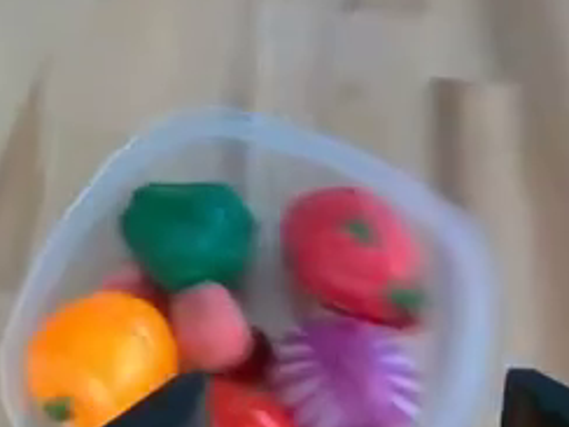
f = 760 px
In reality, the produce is 1.0 in wide.
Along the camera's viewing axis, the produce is 10.9 in out.
